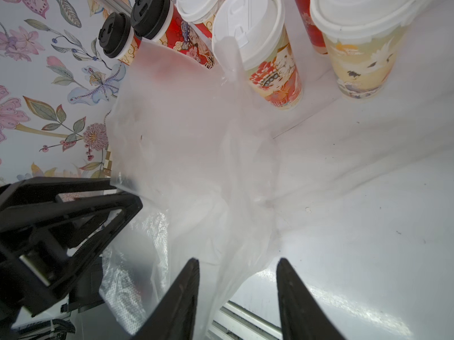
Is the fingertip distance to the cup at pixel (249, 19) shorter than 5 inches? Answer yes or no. no
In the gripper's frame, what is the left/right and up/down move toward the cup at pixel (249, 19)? right 0.5 inches, up 4.8 inches
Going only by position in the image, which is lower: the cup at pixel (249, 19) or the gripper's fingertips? the gripper's fingertips
